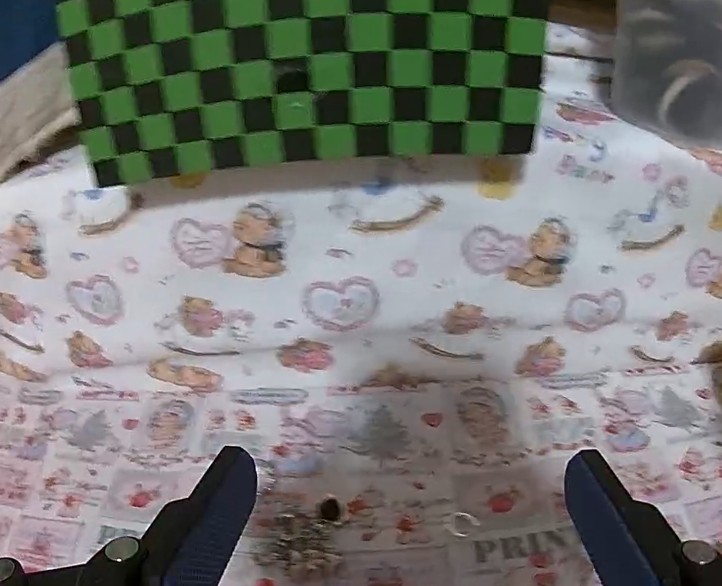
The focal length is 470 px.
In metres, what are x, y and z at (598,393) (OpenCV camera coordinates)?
(0.133, 0.056, 0.238)

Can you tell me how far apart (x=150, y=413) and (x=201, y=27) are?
20.6cm

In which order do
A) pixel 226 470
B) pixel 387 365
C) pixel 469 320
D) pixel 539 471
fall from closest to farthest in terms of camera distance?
pixel 226 470 < pixel 539 471 < pixel 469 320 < pixel 387 365

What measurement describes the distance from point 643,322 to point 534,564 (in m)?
0.149

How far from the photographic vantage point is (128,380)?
0.852 feet

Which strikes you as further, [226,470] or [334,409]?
[334,409]

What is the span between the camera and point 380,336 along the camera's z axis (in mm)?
237

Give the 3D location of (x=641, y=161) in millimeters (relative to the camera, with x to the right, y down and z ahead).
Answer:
(124, -62, 180)

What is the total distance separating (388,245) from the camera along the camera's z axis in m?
0.205

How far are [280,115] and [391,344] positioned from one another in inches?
5.19

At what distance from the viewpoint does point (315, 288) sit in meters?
0.217

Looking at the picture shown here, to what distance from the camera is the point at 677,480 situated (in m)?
0.184

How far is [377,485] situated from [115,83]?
20.1 cm

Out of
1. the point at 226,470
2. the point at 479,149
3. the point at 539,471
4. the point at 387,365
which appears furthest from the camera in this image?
the point at 387,365

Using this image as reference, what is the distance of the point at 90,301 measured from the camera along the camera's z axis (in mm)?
220

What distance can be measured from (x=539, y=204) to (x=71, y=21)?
204mm

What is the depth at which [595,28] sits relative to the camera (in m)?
0.242

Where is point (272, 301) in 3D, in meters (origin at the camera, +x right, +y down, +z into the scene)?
(-0.042, 0.004, 0.222)

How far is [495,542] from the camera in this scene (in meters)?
0.175

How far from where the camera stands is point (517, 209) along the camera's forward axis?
195 millimetres

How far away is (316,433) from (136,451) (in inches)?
4.01

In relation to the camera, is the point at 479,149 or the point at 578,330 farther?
the point at 578,330

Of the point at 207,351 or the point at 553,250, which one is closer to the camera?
the point at 553,250
